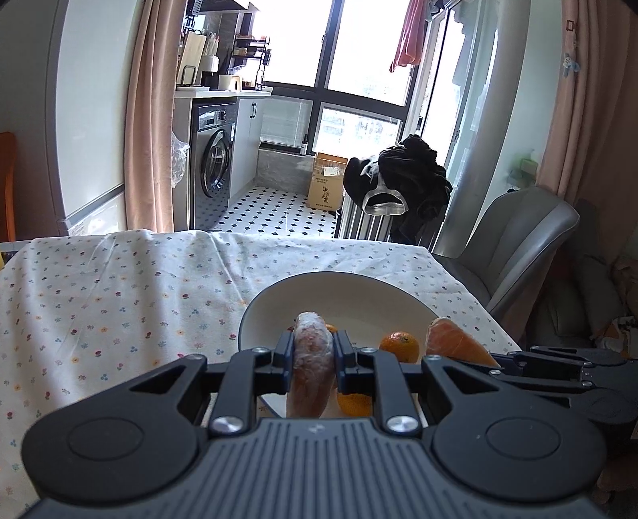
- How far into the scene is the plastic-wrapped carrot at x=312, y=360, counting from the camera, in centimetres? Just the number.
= 12.3
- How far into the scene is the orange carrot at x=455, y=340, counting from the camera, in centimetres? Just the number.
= 18.8
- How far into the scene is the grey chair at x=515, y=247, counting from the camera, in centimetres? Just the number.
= 94.3
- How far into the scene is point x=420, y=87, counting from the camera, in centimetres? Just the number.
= 211.2
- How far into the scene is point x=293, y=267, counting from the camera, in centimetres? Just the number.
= 40.5
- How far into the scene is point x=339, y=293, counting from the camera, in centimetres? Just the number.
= 32.6
